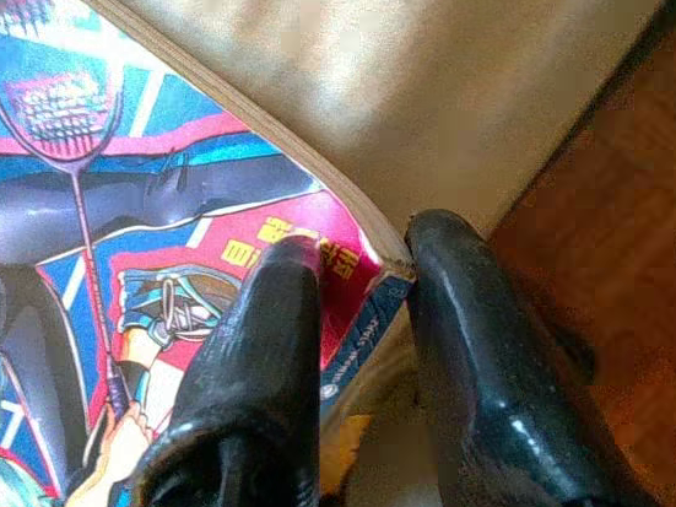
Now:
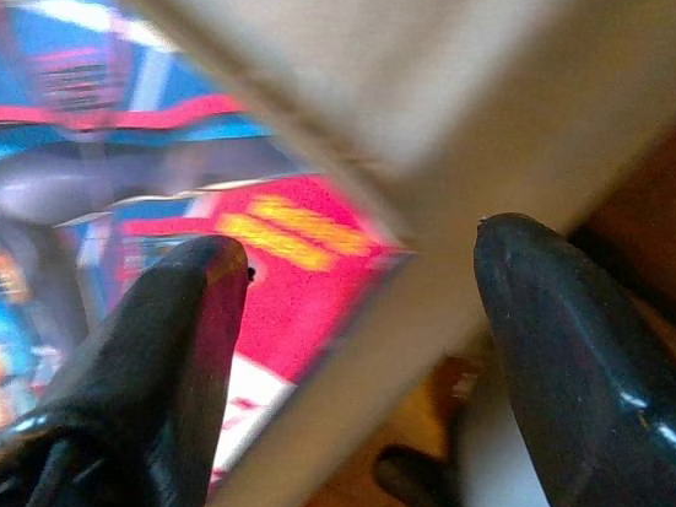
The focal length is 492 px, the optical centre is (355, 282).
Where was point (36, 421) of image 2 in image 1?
on the gripper
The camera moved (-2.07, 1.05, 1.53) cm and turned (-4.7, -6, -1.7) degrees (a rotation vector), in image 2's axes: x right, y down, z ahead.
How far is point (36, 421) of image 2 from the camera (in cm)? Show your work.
In image 1: it moves with the camera, so can't triangulate
Depth by eye ~ 5.5 cm
